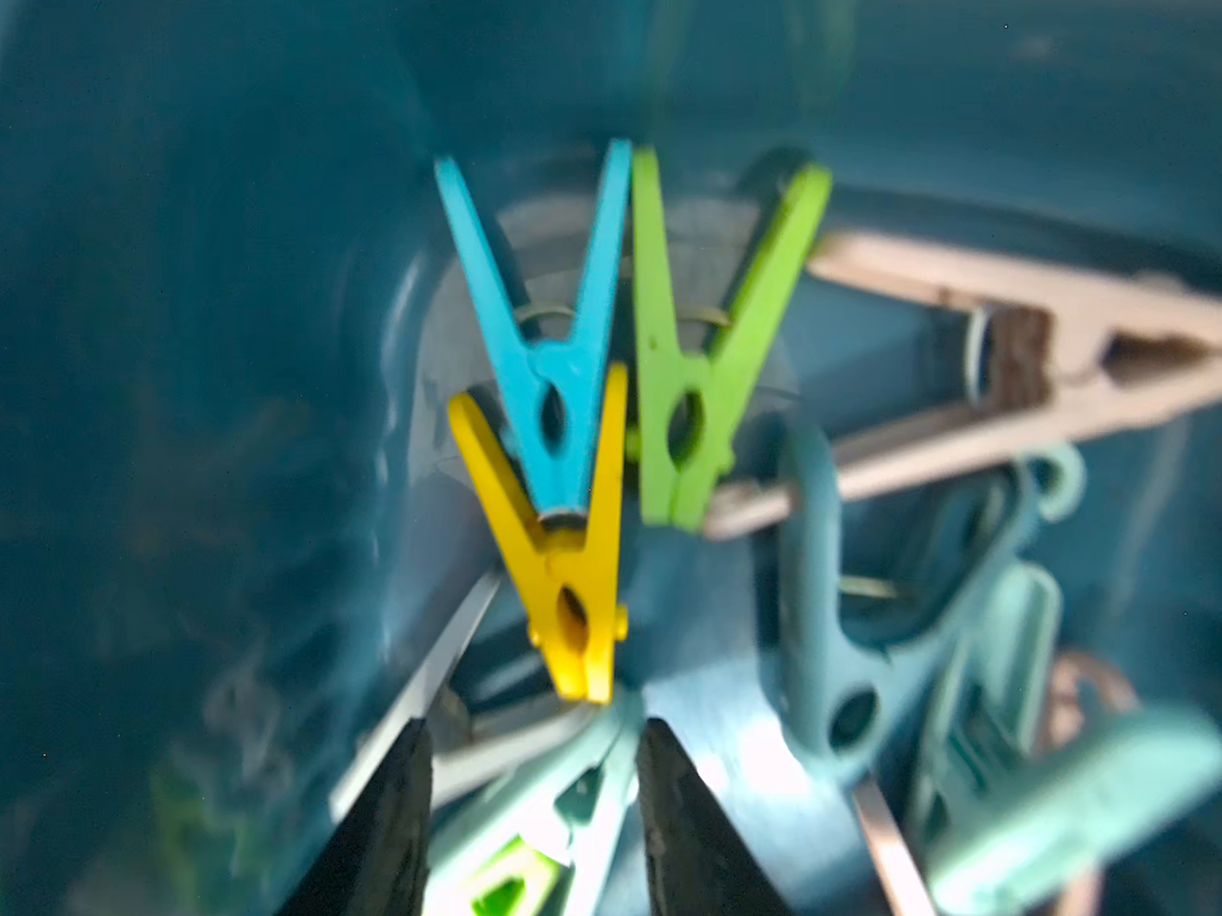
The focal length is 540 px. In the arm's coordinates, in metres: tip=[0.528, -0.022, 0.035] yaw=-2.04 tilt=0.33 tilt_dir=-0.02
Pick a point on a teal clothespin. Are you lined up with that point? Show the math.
Teal clothespin: pixel (1014, 821)
Spot straight below the gripper: (541, 734)
Offset right in the image ~ 0.069 m
Offset up in the image ~ 0.006 m (measured parallel to the ground, though from here the point appears below the landing spot)
Image right, in the arm's axes = (cos(yaw), sin(yaw)) = (cos(-2.04), sin(-2.04)) = (-0.452, -0.892)
Image up, in the arm's axes = (-sin(yaw), cos(yaw)) = (0.892, -0.452)
Move = offset right * image right + offset up * image up = 0.069 * (-0.452, -0.892) + 0.006 * (0.892, -0.452) = (-0.026, -0.064) m
New position = tip + move = (0.528, -0.022) + (-0.026, -0.064) = (0.502, -0.086) m
Length of the move = sqrt((-0.026)**2 + (-0.064)**2) = 0.069 m
Lined up (within 0.02 m)? 0.069 >= 0.02, so no
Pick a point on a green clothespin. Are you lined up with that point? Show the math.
Green clothespin: pixel (712, 380)
Spot straight below the gripper: (541, 734)
Offset right in the image ~ 0.026 m
Offset up in the image ~ 0.061 m
Image right, in the arm's axes = (cos(yaw), sin(yaw)) = (cos(-2.04), sin(-2.04)) = (-0.452, -0.892)
Image up, in the arm's axes = (-sin(yaw), cos(yaw)) = (0.892, -0.452)
Move = offset right * image right + offset up * image up = 0.026 * (-0.452, -0.892) + 0.061 * (0.892, -0.452) = (0.043, -0.051) m
New position = tip + move = (0.528, -0.022) + (0.043, -0.051) = (0.571, -0.073) m
Length of the move = sqrt(0.043**2 + (-0.051)**2) = 0.067 m
Lined up (within 0.02 m)? 0.067 >= 0.02, so no
